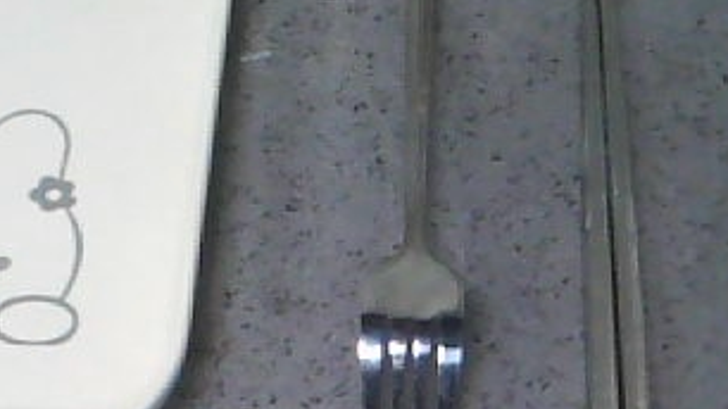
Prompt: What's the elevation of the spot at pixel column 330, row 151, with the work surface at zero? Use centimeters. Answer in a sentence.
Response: It's 0.0 centimeters up.

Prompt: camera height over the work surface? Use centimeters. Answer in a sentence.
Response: It's 24.4 centimeters up.

